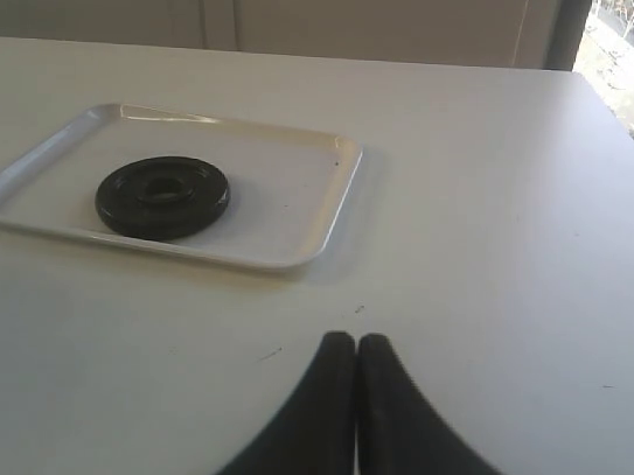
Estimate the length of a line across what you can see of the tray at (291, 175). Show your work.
True span ~ 25.4 cm
Edge pixels: (18, 159), (340, 208)
Span in pixels = sqrt((340 - 18)**2 + (208 - 159)**2) = 326 px
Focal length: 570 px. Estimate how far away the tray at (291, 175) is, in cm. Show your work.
Distance = focal length * true span / span in pixels = 570 * 25.4 / 326 = 44.4 cm
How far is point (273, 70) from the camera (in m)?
0.64
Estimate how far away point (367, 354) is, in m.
0.10
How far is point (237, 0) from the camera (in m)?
1.03
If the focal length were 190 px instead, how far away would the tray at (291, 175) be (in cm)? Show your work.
Distance = focal length * true span / span in pixels = 190 * 25.4 / 326 = 14.8 cm
